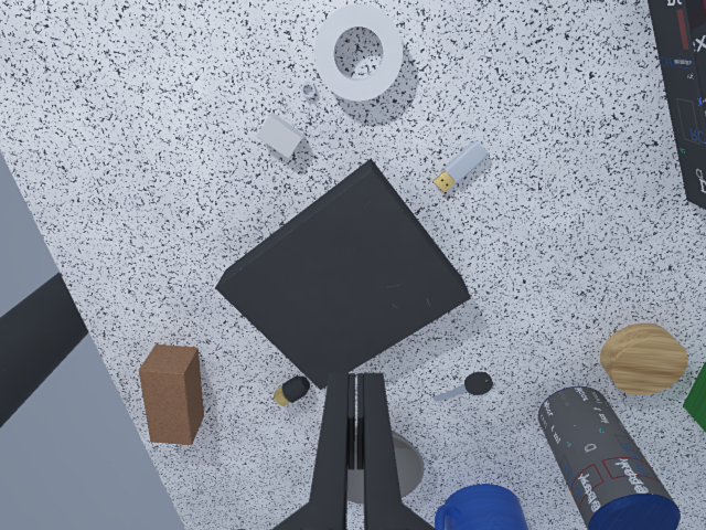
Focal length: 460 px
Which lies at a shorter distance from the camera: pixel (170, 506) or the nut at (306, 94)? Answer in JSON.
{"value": "nut at (306, 94)"}
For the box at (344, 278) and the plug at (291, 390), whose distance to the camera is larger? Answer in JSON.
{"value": "plug"}
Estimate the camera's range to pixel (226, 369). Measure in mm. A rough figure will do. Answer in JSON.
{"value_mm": 436}
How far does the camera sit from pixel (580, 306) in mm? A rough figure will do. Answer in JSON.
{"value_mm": 396}
